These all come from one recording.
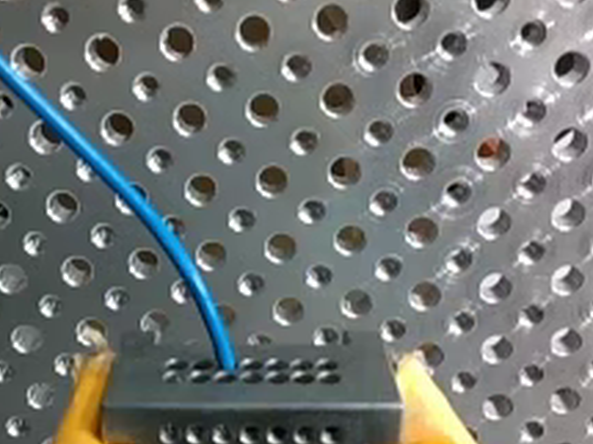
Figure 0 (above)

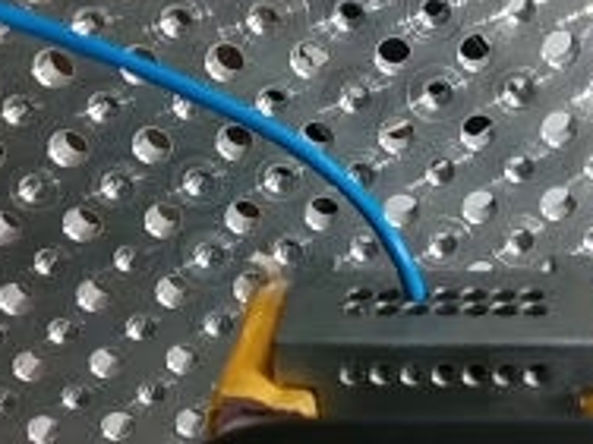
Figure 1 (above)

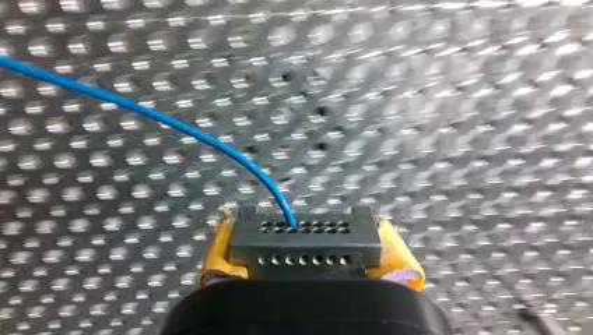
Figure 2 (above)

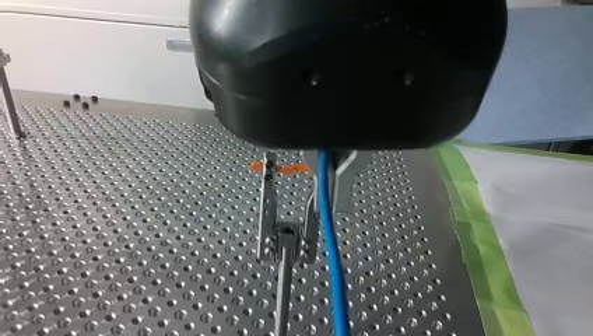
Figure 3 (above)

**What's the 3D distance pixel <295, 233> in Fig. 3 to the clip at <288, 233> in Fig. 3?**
Approximately 0.2 inches.

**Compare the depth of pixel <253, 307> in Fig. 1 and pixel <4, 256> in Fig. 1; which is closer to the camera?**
Should be pixel <253, 307> in Fig. 1.

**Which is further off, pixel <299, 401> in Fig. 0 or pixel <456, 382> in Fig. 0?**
It would be pixel <456, 382> in Fig. 0.

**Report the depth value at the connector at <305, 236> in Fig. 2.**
Somewhere near 4.5 inches.

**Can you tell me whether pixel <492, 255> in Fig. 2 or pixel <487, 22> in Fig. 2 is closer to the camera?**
Pixel <487, 22> in Fig. 2 is nearer the lens.

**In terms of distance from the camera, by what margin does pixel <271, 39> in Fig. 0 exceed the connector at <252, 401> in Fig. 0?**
4.3 inches behind.

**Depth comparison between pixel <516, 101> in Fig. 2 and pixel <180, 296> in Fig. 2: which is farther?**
Pixel <180, 296> in Fig. 2 is the farther one.

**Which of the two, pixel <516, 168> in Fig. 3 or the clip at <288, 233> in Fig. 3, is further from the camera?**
Pixel <516, 168> in Fig. 3, by depth.

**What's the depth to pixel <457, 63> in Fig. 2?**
About 8.5 inches from the camera.

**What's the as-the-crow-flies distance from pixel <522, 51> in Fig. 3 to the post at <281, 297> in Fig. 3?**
~31.6 inches

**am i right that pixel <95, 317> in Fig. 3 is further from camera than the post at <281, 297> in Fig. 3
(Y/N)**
Y

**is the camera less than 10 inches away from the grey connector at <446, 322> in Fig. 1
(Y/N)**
Y

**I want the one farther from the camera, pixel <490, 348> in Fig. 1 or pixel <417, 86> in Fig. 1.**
Farther: pixel <417, 86> in Fig. 1

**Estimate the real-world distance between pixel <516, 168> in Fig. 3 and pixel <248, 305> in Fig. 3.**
roughly 17.8 inches

